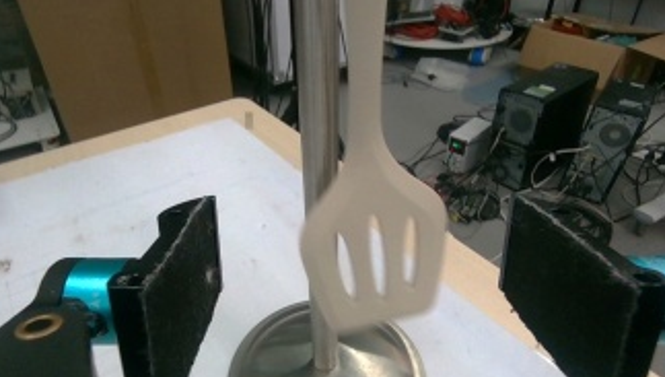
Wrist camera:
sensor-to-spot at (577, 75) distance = 163cm
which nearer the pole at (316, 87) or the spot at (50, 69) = the pole at (316, 87)
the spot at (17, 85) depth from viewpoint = 201cm
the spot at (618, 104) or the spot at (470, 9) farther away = the spot at (470, 9)
